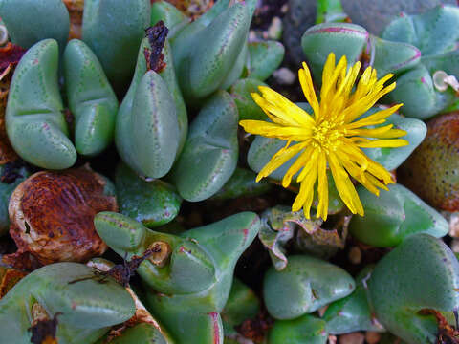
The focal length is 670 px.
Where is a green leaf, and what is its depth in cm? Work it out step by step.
Location: (38, 110)
Endpoints: (32, 46), (44, 167)
Apparent size = sqrt((44 - 32)**2 + (167 - 46)**2) = 122 px
Physical size ~ 1.8 cm
Depth = focal length * physical size / apparent size = 670 * 1.8 / 122 = 9.9 cm
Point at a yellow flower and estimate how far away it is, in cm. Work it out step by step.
Location: (329, 135)
Endpoints: (306, 215), (354, 64)
Apparent size = sqrt((354 - 306)**2 + (215 - 64)**2) = 158 px
Physical size ~ 2.4 cm
Depth = focal length * physical size / apparent size = 670 * 2.4 / 158 = 10.2 cm
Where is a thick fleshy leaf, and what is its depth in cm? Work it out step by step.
Location: (148, 122)
Endpoints: (146, 38), (149, 177)
Apparent size = sqrt((149 - 146)**2 + (177 - 38)**2) = 139 px
Physical size ~ 1.9 cm
Depth = focal length * physical size / apparent size = 670 * 1.9 / 139 = 9.2 cm
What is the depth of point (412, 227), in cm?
11.3
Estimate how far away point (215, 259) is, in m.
0.099
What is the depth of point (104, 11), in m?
0.104
